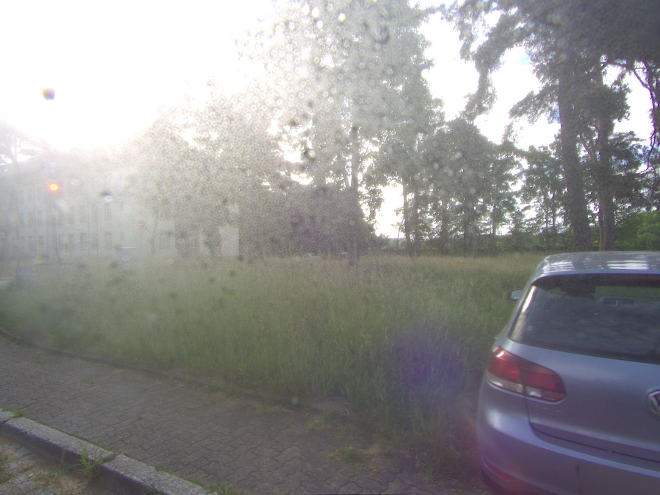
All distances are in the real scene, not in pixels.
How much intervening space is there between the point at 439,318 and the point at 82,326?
5411 millimetres

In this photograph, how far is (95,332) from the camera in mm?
6122

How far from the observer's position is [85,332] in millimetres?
6232

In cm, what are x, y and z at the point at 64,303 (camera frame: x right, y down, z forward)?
(-454, 92, 723)

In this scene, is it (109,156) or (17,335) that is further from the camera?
(109,156)

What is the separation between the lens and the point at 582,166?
918 cm

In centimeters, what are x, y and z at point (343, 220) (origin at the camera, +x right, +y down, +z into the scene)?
(84, -155, 2369)

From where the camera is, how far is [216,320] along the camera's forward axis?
5.26 metres

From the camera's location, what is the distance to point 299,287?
5.35 metres

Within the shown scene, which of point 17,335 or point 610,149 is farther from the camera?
point 610,149

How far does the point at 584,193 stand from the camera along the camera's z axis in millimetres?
10691

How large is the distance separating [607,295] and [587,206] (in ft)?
34.5

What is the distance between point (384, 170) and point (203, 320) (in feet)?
51.3

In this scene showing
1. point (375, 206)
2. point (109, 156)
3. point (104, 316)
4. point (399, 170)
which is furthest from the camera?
point (375, 206)

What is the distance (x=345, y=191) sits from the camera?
69.5ft

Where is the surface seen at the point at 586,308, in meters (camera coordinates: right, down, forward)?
(1.42, 0.32, 2.15)

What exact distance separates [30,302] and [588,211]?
1292 cm

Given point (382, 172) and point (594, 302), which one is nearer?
point (594, 302)

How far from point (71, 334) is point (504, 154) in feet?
23.6

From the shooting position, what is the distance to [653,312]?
6.19 feet

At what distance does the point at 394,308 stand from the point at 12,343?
633 centimetres

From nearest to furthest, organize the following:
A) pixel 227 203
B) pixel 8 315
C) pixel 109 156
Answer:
1. pixel 8 315
2. pixel 109 156
3. pixel 227 203

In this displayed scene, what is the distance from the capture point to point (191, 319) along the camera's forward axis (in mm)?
5277
